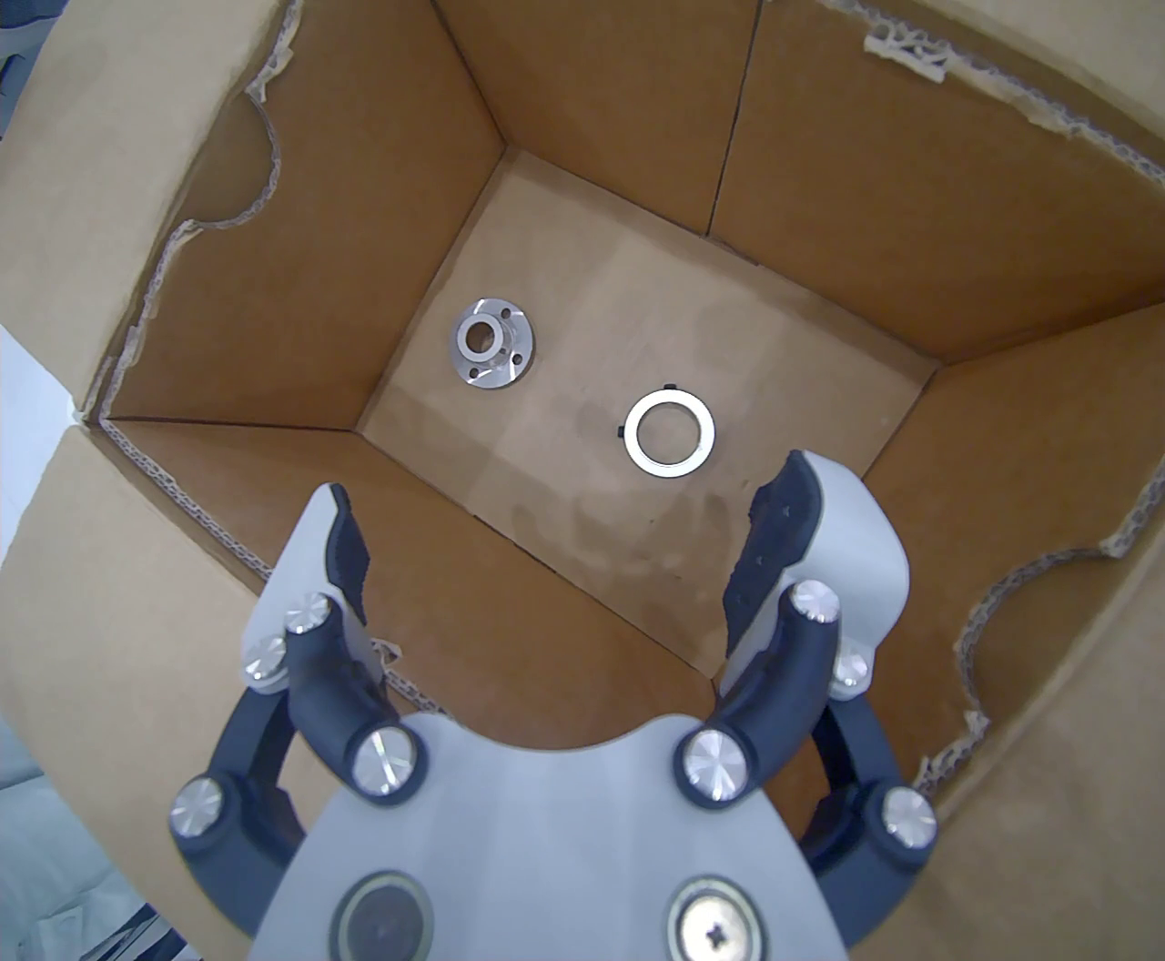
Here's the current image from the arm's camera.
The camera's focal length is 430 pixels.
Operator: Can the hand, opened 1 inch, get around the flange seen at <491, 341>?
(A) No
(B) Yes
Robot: A
